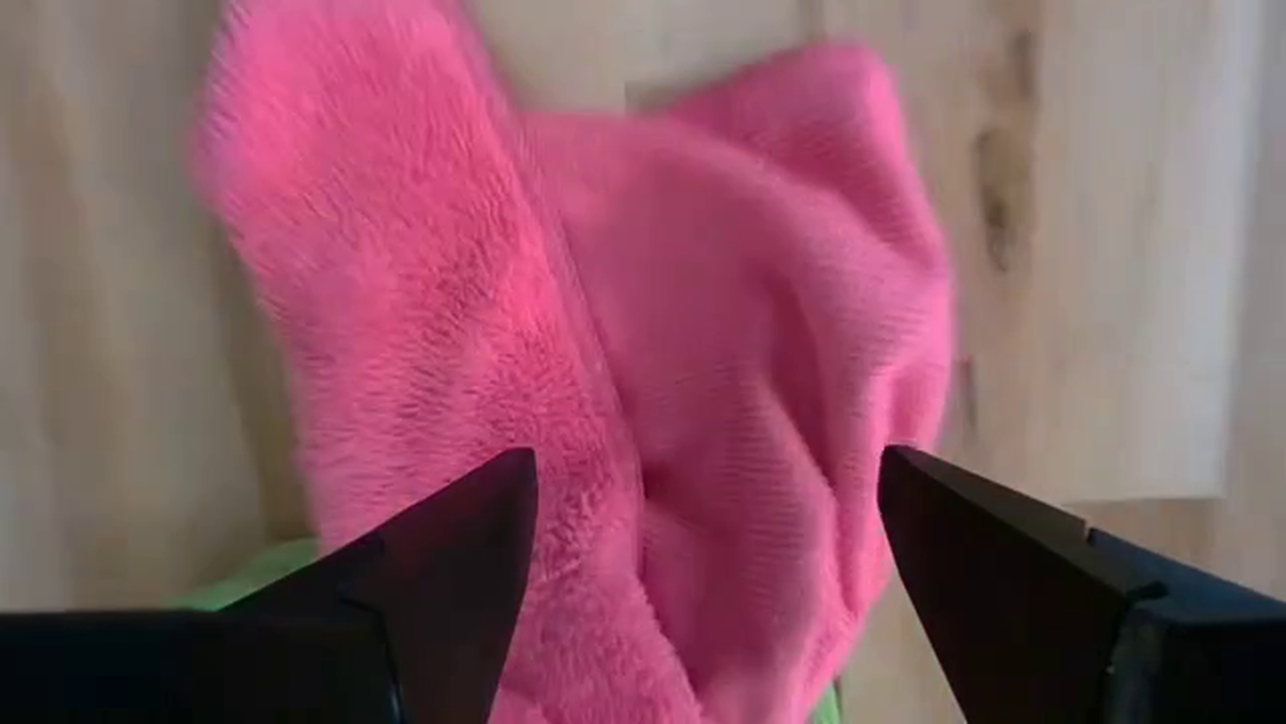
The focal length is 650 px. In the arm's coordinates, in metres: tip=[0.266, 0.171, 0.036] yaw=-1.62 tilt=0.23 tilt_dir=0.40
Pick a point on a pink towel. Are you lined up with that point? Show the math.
Pink towel: pixel (666, 403)
Spot straight below the gripper: (720, 433)
Gap right in the image ≈ -0.012 m
Gap up in the image ≈ 0.004 m
Image right, in the arm's axes = (cos(yaw), sin(yaw)) = (cos(-1.62), sin(-1.62)) = (-0.049, -0.999)
Image up, in the arm's axes = (-sin(yaw), cos(yaw)) = (0.999, -0.049)
Move = gap right * image right + gap up * image up = -0.012 * (-0.049, -0.999) + 0.004 * (0.999, -0.049) = (0.005, 0.012) m
Goal = tip + move = (0.266, 0.171) + (0.005, 0.012) = (0.271, 0.183) m
Length of the move = sqrt(0.005^2 + 0.012^2) = 0.013 m
Lined up (within 0.02 m)? 0.013 < 0.02, so yes
